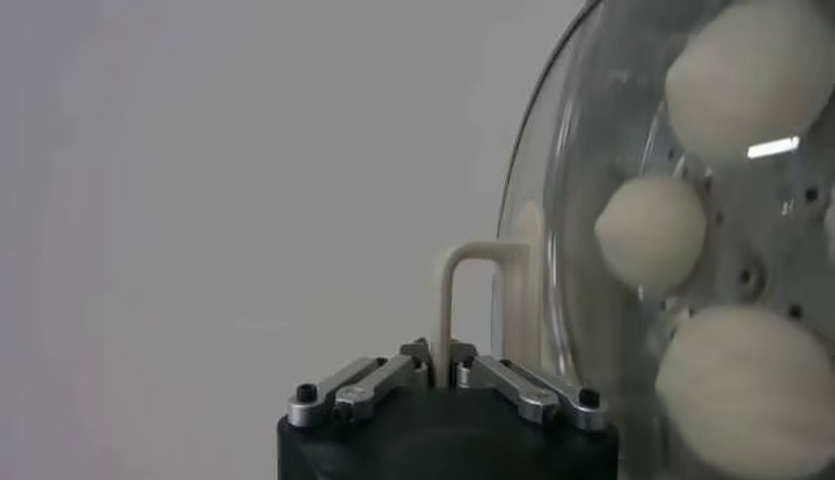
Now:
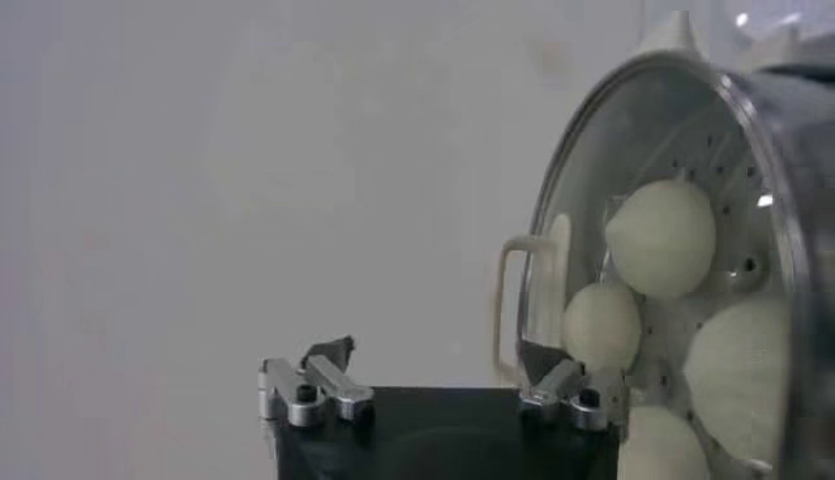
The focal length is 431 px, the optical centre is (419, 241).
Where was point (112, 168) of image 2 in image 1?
[40, 126]
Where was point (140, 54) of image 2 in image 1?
out of view
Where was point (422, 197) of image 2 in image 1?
[410, 131]
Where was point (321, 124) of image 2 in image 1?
[283, 53]
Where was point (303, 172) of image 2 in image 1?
[267, 113]
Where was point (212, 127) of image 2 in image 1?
[154, 67]
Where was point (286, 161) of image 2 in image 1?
[246, 100]
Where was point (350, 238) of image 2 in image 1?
[329, 185]
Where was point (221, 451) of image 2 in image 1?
[203, 442]
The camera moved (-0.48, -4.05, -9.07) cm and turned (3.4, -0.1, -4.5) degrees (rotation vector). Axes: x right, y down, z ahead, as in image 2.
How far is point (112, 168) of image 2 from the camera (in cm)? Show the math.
In image 1: (40, 126)
Lens distortion: small
Corrected for the turn = (40, 126) rotated by (-3.4, 0.1, 4.5) degrees = (56, 124)
Parallax in x = 56 - 112 = -56 px
Pixels from centre = 56 - 419 = -363 px
Depth = (focal length * move right - pixels from centre * move ahead) / parallax = (431 * (-0.48) - (-363) * (-9.07)) / (-56) = (-206.88 - 3292.41) / (-56) = -3499.29 / (-56) = 62.5 cm
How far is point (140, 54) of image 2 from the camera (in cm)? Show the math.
In image 1: out of view, so can't triangulate
Depth ~ 63.8 cm
